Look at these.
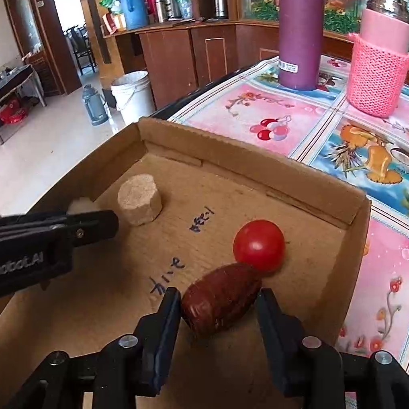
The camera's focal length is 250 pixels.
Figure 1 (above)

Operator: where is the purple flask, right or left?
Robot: right
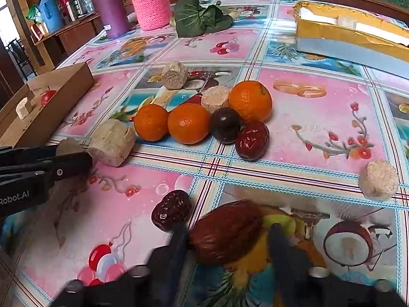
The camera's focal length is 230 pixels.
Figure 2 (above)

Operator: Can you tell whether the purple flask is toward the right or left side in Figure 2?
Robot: left
